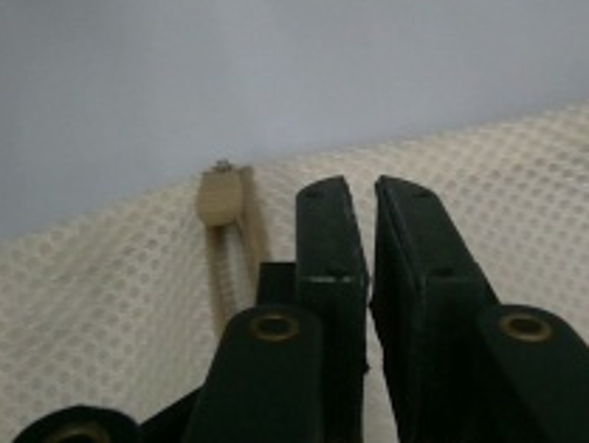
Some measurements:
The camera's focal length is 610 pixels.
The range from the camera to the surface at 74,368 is 143 mm.
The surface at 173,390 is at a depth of 137 mm.
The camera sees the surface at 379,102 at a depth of 174 mm.
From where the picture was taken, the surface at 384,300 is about 93 mm away.
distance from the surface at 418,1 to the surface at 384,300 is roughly 124 mm
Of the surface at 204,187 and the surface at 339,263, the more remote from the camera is the surface at 204,187.
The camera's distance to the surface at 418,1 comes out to 184 mm.
